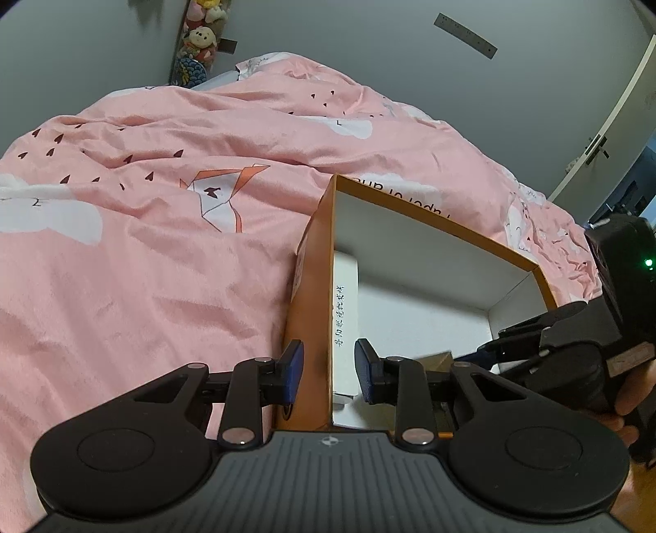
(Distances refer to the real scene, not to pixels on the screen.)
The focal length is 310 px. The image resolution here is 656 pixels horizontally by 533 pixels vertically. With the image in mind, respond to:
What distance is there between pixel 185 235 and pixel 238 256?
5.4cm

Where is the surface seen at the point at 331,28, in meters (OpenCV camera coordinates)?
(0.015, -1.440, 1.367)

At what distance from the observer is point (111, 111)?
0.983 feet

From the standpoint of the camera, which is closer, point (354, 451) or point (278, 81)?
point (354, 451)

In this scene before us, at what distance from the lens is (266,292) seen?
0.893 feet

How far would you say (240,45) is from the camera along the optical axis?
4.777ft

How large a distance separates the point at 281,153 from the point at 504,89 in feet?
6.087

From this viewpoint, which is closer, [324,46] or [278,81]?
[278,81]

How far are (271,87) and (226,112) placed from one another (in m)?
0.193

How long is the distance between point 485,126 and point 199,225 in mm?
1991

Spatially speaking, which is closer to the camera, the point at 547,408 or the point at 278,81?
the point at 547,408

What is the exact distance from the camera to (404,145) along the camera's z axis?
505 millimetres

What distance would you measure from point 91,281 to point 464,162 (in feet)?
1.911

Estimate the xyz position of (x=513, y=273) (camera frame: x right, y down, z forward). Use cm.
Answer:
(23.9, -0.1, 34.5)

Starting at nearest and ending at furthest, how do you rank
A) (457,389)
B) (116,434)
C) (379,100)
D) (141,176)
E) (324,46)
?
(116,434) < (457,389) < (141,176) < (379,100) < (324,46)

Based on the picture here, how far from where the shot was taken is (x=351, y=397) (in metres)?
0.231

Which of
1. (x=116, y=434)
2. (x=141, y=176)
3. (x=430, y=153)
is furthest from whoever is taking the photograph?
(x=430, y=153)

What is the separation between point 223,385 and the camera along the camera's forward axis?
90 mm

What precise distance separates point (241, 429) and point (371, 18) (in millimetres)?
1975

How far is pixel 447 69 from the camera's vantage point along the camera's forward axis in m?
1.446

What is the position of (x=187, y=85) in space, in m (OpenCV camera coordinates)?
(-0.859, -1.149, 1.459)

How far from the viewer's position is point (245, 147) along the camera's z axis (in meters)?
0.363

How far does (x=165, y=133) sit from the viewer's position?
320 millimetres
